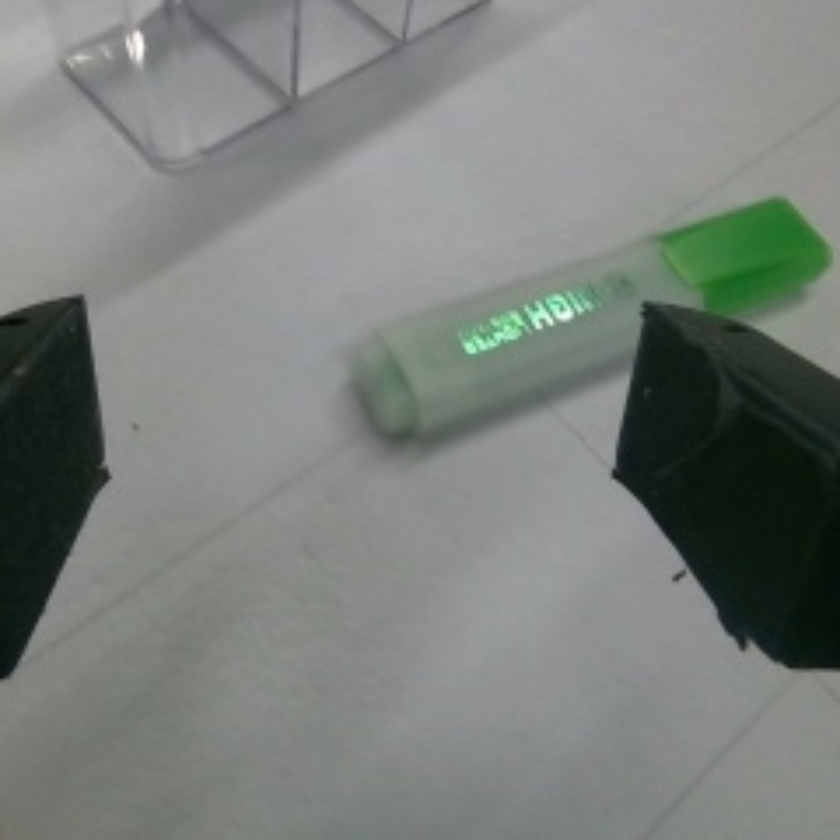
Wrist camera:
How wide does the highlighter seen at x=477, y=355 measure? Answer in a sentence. The physical width of the highlighter seen at x=477, y=355 comes out to 2.4 cm.
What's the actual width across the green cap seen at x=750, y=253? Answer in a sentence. The true width of the green cap seen at x=750, y=253 is 2.3 cm.
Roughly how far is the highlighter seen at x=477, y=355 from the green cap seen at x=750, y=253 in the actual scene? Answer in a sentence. The straight-line distance between the highlighter seen at x=477, y=355 and the green cap seen at x=750, y=253 is 7.5 cm.
